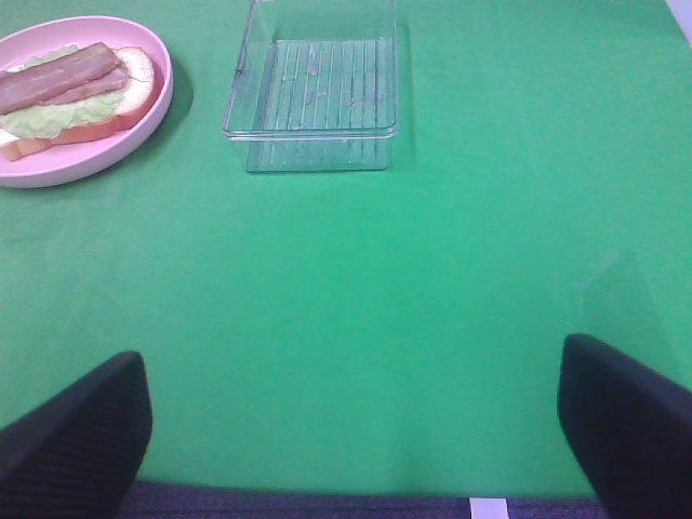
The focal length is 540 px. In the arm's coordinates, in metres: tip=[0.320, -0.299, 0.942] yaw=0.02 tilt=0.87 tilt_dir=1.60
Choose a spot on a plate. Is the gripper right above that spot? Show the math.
Plate: pixel (66, 162)
Going straight down, the gripper lands at: (343, 477)
Error right in the image ~ -0.229 m
Error up in the image ~ 0.248 m
Image right, in the arm's axes = (cos(yaw), sin(yaw)) = (cos(0.02), sin(0.02)) = (1.000, 0.020)
Image up, in the arm's axes = (-sin(yaw), cos(yaw)) = (-0.020, 1.000)
Move = error right * image right + error up * image up = -0.229 * (1.000, 0.020) + 0.248 * (-0.020, 1.000) = (-0.234, 0.243) m
Goal = tip + move = (0.320, -0.299) + (-0.234, 0.243) = (0.086, -0.056) m
Distance to move = sqrt((-0.234)**2 + 0.243**2) = 0.337 m
Lined up (within 0.02 m)? 0.337 >= 0.02, so no
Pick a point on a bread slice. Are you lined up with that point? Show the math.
Bread slice: pixel (141, 92)
Going straight down, the gripper lands at: (343, 477)
Error right in the image ~ -0.173 m
Error up in the image ~ 0.311 m
Image right, in the arm's axes = (cos(yaw), sin(yaw)) = (cos(0.02), sin(0.02)) = (1.000, 0.020)
Image up, in the arm's axes = (-sin(yaw), cos(yaw)) = (-0.020, 1.000)
Move = error right * image right + error up * image up = -0.173 * (1.000, 0.020) + 0.311 * (-0.020, 1.000) = (-0.179, 0.308) m
Goal = tip + move = (0.320, -0.299) + (-0.179, 0.308) = (0.141, 0.009) m
Distance to move = sqrt((-0.179)**2 + 0.308**2) = 0.356 m
Lined up (within 0.02 m)? 0.356 >= 0.02, so no
